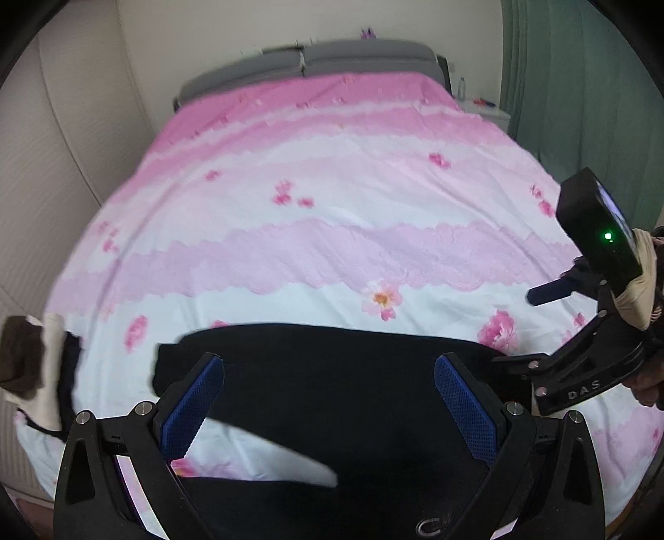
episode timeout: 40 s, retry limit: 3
<question>how about point (225,222), is it farther than 30 centimetres from the camera</question>
<answer>Yes</answer>
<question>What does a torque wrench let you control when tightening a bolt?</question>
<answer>how much torque is applied</answer>
<question>distance camera the bed cover located at (332,233)
I need it in centimetres. Leave out the unit.</question>
<answer>41.0</answer>
<question>Say how far the bed cover located at (332,233) is from point (225,222). I need it in centimetres. Leave out the unit.</question>
<answer>22.4</answer>
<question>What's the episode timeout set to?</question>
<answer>40 s</answer>
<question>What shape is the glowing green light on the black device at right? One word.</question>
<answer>round</answer>
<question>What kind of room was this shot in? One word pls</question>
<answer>bedroom</answer>
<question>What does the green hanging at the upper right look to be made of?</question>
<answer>fabric, like a curtain</answer>
<question>Are the camera and point (508,310) separated by more than 60 centimetres?</question>
<answer>No</answer>
